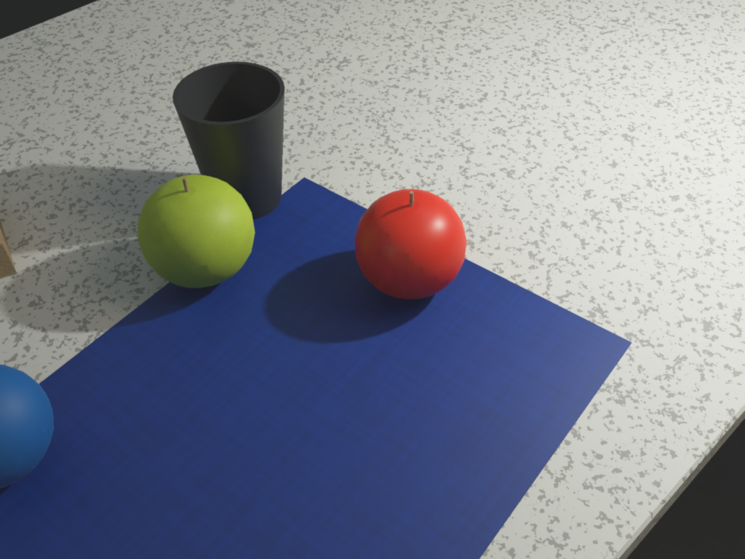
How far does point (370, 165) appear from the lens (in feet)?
2.069

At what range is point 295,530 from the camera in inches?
16.57

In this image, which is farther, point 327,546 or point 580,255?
point 580,255

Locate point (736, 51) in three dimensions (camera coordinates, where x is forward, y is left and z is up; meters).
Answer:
(0.736, -0.333, 0.208)

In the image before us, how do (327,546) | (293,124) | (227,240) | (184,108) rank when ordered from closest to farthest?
(327,546)
(227,240)
(184,108)
(293,124)

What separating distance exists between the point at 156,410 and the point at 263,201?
0.575ft

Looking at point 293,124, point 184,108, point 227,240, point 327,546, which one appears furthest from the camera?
point 293,124

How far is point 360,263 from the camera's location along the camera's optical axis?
20.08 inches

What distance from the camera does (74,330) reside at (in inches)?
20.45

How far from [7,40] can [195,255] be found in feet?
1.388

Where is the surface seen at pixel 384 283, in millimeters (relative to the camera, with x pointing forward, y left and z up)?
(501, -7, -2)

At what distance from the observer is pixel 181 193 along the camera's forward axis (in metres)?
0.503

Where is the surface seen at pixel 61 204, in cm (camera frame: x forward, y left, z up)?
(60.5, 23.4, 5.7)

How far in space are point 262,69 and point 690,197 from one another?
32.6cm

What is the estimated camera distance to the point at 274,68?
0.729m

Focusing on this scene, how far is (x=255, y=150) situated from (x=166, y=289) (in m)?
0.111

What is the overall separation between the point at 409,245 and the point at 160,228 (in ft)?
0.503

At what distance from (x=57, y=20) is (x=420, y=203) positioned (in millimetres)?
500

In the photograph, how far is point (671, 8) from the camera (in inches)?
31.20

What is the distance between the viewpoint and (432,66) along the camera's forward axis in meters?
0.727

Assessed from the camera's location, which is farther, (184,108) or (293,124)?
(293,124)

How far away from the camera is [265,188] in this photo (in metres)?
0.570

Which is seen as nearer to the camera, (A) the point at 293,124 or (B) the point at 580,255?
(B) the point at 580,255
